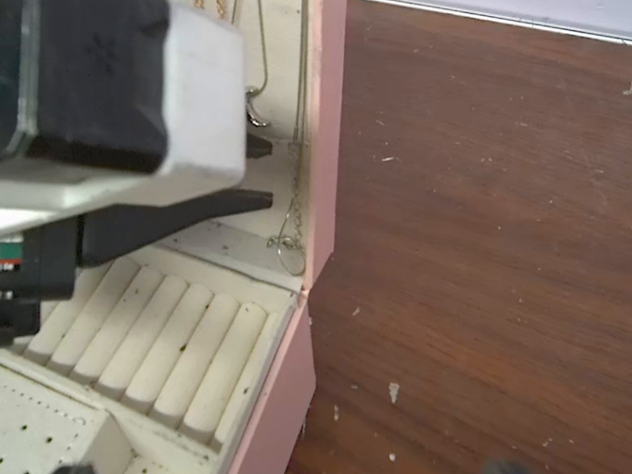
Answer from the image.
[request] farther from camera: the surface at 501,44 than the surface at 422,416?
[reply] yes
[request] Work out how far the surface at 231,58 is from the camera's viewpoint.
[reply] 10.7 cm
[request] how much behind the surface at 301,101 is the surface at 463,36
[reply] 29.5 cm
